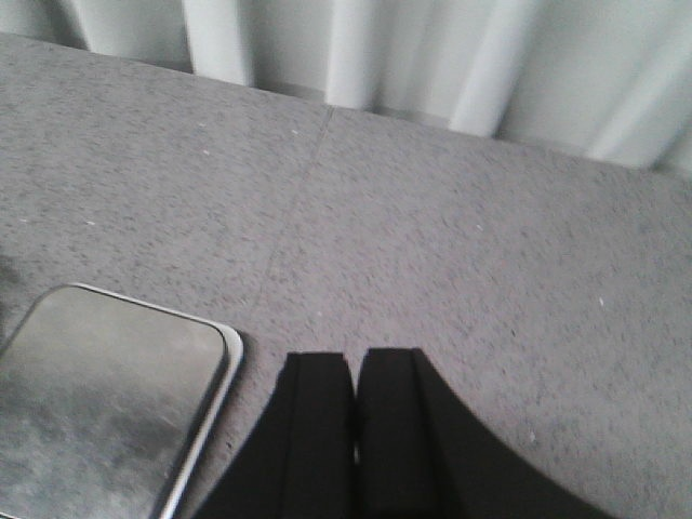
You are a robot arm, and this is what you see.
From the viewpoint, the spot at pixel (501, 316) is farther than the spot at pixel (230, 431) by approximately 6.6 cm.
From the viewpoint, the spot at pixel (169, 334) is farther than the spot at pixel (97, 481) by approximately 5.0 cm.
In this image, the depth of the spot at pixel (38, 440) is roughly 31.4 cm.
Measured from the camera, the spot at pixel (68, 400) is 32.8 cm away.
